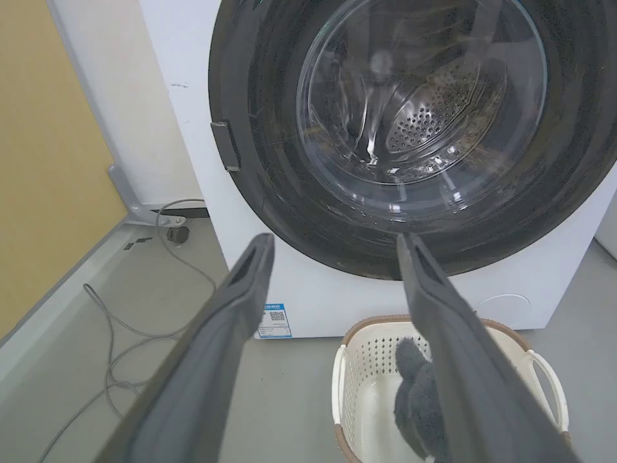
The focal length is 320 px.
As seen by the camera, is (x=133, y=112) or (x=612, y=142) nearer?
(x=612, y=142)

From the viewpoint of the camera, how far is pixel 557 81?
12.60 inches

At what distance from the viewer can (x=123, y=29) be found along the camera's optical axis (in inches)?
32.54

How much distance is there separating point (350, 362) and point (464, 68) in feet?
1.539

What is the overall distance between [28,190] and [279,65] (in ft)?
2.531

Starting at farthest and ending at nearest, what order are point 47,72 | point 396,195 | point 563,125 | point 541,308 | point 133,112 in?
point 133,112 → point 47,72 → point 541,308 → point 396,195 → point 563,125

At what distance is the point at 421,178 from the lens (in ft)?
1.517

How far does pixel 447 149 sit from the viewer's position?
0.435 metres

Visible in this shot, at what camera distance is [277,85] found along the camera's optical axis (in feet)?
1.201

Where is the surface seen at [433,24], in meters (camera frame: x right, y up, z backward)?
(0.142, 0.238, -0.337)

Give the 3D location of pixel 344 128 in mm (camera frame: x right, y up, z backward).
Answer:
(49, 143, -432)

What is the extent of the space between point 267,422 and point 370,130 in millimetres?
535

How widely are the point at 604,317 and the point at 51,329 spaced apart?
1.335 metres

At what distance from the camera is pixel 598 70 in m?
0.287

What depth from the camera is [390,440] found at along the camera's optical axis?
515mm

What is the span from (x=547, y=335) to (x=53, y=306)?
1.203 m

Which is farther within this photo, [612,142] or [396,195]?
[396,195]

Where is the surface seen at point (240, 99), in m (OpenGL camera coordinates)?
(-0.078, 0.149, -0.361)

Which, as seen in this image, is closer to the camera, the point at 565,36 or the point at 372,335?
the point at 565,36

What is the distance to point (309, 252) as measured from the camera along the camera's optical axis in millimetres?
477

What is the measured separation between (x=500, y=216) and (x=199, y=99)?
1.390 feet

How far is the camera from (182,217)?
3.647ft

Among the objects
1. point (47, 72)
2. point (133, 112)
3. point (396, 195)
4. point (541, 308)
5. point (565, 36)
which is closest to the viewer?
point (565, 36)
